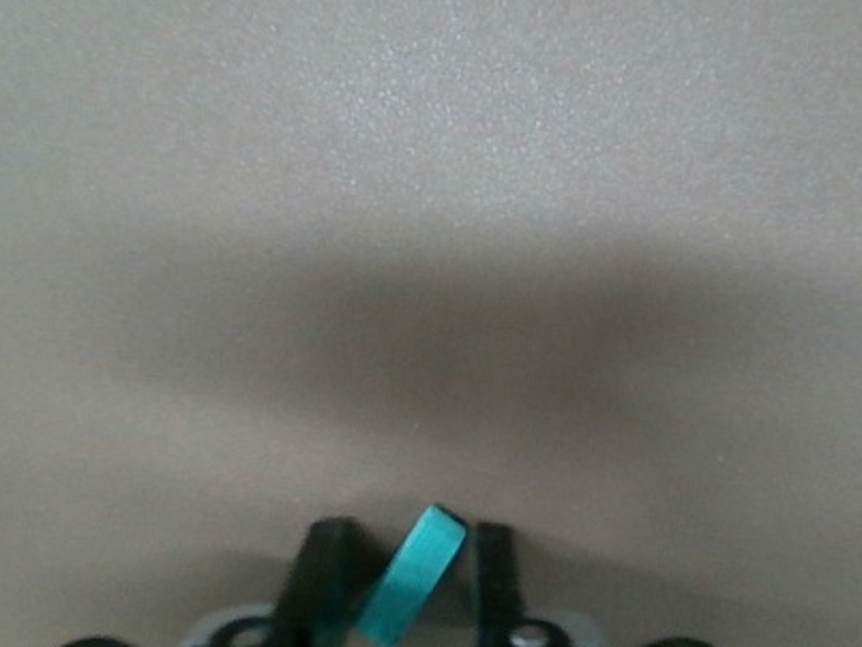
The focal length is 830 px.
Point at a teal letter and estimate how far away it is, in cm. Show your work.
Location: (412, 575)
Endpoints: (369, 641), (454, 514)
Size in the image = √((454 − 369)² + (641 − 514)²) = 153 px
True size ≈ 2.7 cm
Distance = focal length × true size ÷ size in the image = 830 × 2.7 ÷ 153 = 14.6 cm
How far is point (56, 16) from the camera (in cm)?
15.5
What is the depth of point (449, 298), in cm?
15.3
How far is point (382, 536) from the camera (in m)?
0.16
